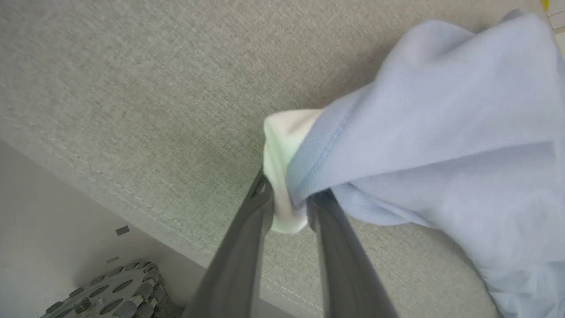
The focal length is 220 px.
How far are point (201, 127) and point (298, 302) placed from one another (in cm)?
14.0

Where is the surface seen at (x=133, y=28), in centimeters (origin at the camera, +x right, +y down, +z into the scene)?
(-7.7, -6.3, 10.7)

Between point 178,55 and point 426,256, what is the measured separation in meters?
0.231

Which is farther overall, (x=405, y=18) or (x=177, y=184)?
(x=405, y=18)

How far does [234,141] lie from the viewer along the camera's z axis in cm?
12.6

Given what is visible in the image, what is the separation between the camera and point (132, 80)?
0.110 m

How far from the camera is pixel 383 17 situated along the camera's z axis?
14.7 cm

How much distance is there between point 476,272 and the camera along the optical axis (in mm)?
189

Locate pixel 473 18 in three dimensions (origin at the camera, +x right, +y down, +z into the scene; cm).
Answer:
(15.7, -10.8, 16.8)

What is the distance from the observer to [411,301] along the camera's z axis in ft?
0.575

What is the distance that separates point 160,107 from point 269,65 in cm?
6.5

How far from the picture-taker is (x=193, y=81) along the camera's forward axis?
0.117m

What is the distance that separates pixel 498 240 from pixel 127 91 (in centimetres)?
26.6

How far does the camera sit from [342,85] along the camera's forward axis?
0.140 meters

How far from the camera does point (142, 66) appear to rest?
0.110 m

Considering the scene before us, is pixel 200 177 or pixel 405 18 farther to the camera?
pixel 405 18

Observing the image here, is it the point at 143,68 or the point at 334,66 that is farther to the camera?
the point at 334,66

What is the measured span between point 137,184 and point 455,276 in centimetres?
26.2

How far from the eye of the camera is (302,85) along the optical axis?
0.437ft

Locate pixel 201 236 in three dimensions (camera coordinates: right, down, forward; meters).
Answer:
(-0.049, 0.053, 0.129)

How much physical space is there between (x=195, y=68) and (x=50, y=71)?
0.230ft
